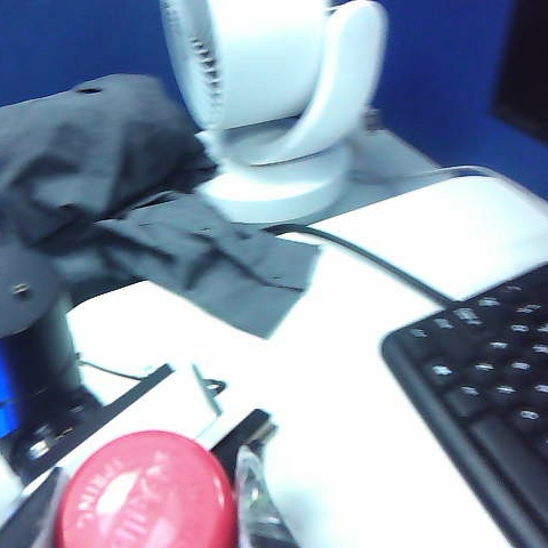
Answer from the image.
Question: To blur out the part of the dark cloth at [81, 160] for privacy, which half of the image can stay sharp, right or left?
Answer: Right.

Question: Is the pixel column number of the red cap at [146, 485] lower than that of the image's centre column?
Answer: Yes.

